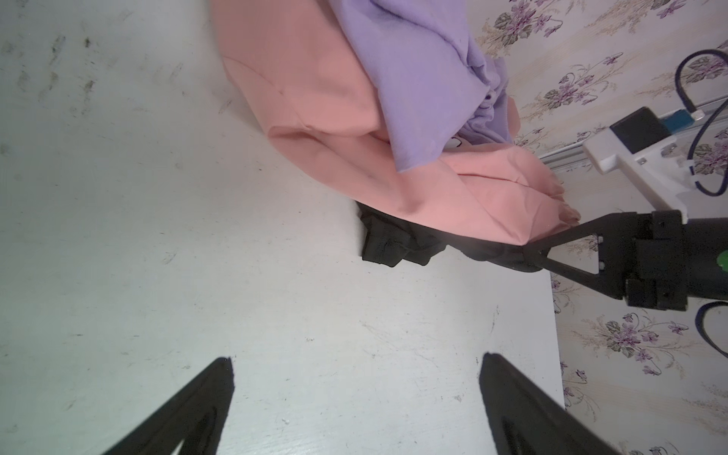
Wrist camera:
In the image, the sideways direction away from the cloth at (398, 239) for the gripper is left.
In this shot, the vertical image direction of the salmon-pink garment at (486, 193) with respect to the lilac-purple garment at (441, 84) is down.
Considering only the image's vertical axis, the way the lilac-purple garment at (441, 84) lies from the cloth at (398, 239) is up.
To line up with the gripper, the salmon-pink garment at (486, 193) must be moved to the left in this image.
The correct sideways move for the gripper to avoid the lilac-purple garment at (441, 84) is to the left.
